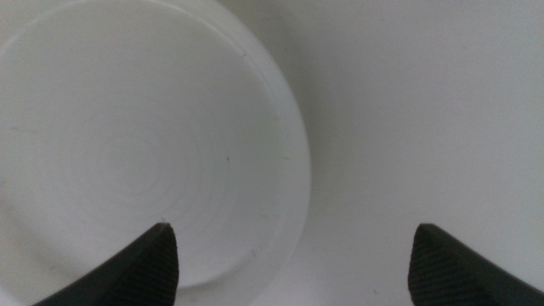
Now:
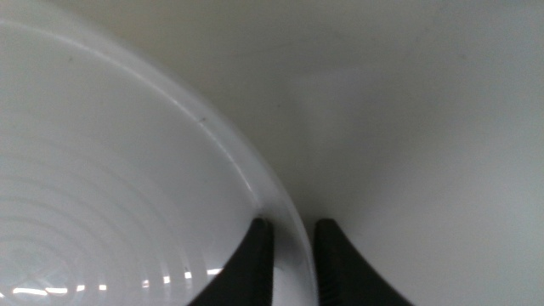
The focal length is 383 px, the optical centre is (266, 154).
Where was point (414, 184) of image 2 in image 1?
[369, 113]
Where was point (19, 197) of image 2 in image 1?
[138, 119]
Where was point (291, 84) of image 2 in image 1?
[297, 50]
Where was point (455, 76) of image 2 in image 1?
[386, 46]
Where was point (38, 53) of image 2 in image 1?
[164, 33]
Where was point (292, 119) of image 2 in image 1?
[297, 71]
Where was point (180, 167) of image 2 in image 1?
[233, 100]
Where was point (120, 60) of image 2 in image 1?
[206, 37]
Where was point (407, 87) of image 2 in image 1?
[360, 53]
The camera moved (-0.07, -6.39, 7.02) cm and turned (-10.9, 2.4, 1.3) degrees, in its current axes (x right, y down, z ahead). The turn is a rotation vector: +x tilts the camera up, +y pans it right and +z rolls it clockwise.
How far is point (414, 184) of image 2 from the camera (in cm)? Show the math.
Match in image 1: (369, 113)
Lens distortion: small
Corrected for the turn = (369, 113) rotated by (10.9, -2.4, -1.3) degrees = (354, 35)
Disparity in y = 35 - 184 = -149 px
Pixels from centre = 35 - 154 = -119 px
Depth = (focal length * move down - pixels from centre * move ahead) / disparity = (383 * (-6.39) - (-119) * 7.02) / (-149) = (-2447.37 - (-835.38)) / (-149) = -1611.99 / (-149) = 10.8 cm
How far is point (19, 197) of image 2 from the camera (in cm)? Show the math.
Match in image 1: (138, 119)
Lens distortion: small
Corrected for the turn = (138, 119) rotated by (10.9, -2.4, -1.3) degrees = (113, 45)
Disparity in y = 45 - 197 = -152 px
Pixels from centre = 45 - 154 = -109 px
Depth = (focal length * move down - pixels from centre * move ahead) / disparity = (383 * (-6.39) - (-109) * 7.02) / (-152) = (-2447.37 - (-765.18)) / (-152) = -1682.19 / (-152) = 11.1 cm
